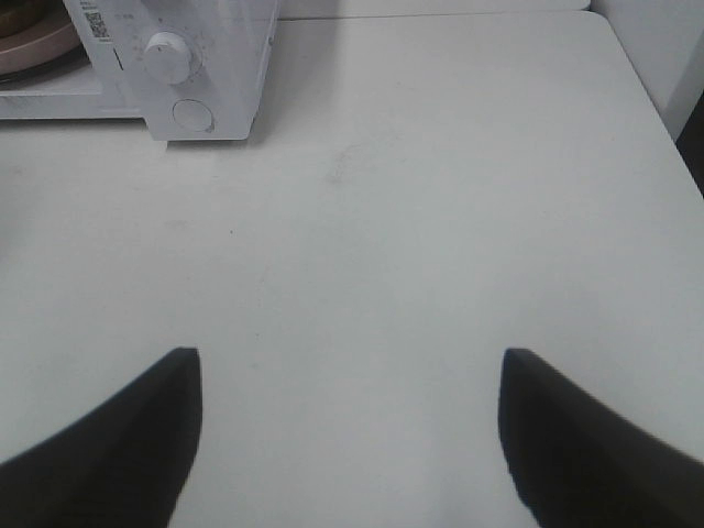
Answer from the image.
The gripper-frame move from the fingertips to the button at 191,114 is 14 cm left, 0 cm up and 41 cm forward.
Depth-wise, along the approach, the microwave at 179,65 lies in front of the fingers by 36 cm.
Seen from the wrist camera, the microwave is offset from the fingertips by 13 cm left.
In the tool frame, the up-or-down offset from the tool line to the microwave is 5 cm up.
